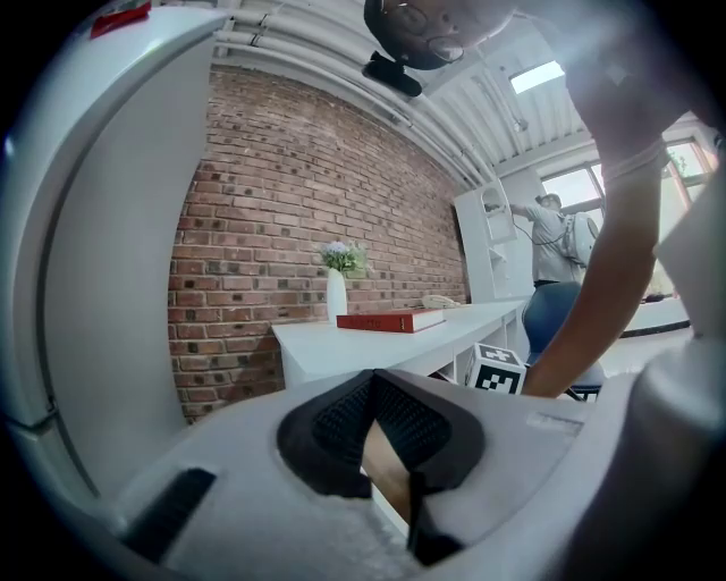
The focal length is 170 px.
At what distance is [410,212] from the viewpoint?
4.165 feet

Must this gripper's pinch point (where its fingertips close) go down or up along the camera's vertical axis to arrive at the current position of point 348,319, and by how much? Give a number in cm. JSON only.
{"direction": "down", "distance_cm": 3.1}

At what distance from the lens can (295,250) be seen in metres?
0.730

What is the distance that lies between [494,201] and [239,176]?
2.073 m

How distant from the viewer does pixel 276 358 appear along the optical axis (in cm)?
62.2

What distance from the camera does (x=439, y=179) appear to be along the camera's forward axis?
175.1 cm

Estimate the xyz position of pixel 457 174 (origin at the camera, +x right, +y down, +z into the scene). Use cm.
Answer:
(135.3, -168.8, 208.2)

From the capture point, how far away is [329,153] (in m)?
0.893

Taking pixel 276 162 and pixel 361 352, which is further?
pixel 276 162

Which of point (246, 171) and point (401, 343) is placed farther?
point (246, 171)

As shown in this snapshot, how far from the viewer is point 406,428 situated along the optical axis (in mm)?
72

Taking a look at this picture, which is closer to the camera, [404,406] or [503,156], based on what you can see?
[404,406]

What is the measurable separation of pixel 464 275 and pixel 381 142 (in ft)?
5.064

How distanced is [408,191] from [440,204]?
531 mm

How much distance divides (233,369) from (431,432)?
74.9 cm

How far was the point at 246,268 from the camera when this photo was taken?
0.601m

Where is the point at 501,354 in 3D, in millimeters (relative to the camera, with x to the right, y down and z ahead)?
(178, 88, 182)

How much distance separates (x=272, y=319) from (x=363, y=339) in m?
0.505

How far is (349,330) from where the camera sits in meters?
0.414

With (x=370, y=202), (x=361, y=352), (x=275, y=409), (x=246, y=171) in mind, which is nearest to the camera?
(x=275, y=409)

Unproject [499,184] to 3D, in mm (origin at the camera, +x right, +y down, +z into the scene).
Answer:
(1334, -1039, 1298)

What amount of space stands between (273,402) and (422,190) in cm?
179.6

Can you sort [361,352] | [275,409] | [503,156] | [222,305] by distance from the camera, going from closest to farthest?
[275,409], [361,352], [222,305], [503,156]

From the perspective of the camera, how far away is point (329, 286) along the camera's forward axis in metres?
0.626

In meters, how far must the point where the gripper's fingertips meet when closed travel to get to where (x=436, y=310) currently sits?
0.312

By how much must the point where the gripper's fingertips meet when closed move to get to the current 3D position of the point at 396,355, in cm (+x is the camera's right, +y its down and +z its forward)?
(3.0, 3.1, 9.4)

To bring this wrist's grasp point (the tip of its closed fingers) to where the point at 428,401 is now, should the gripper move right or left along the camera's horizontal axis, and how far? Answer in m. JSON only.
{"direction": "right", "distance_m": 0.020}
